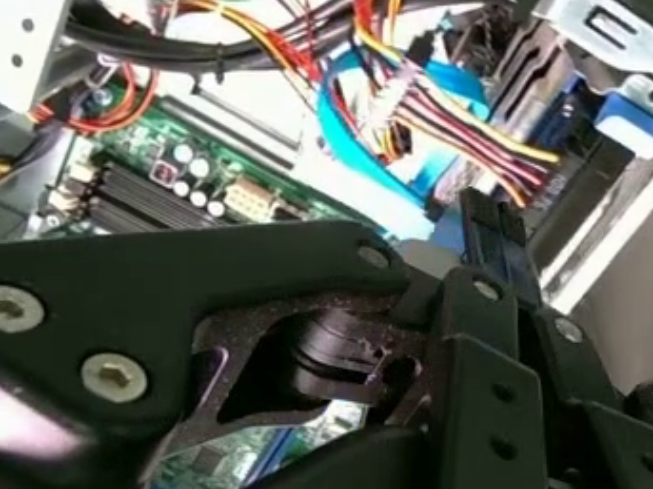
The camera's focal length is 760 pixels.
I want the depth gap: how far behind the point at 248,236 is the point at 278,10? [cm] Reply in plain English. 23.0 cm farther.
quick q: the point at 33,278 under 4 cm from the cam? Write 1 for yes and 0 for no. 0
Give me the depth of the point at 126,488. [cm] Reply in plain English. Approximately 7.3 cm.
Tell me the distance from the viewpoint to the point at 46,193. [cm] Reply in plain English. 40.2 cm from the camera.
